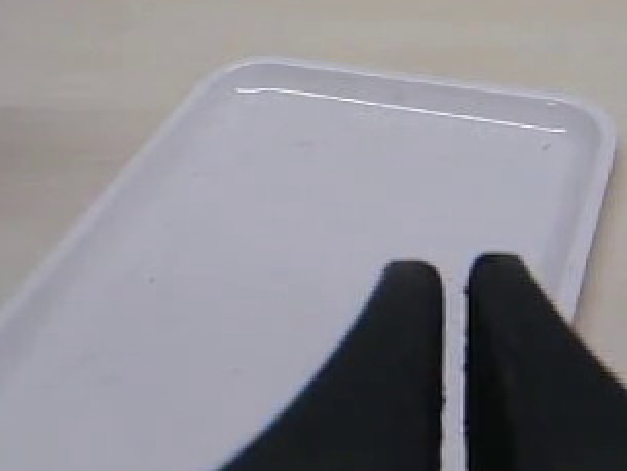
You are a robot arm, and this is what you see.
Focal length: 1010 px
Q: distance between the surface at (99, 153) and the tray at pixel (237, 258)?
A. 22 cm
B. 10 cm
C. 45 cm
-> B. 10 cm
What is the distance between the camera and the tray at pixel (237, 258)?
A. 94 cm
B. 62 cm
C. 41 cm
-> C. 41 cm
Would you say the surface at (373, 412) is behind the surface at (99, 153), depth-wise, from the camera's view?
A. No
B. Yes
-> A. No
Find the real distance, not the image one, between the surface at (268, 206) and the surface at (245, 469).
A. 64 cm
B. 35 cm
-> B. 35 cm
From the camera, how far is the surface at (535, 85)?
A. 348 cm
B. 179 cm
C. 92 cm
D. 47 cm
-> D. 47 cm
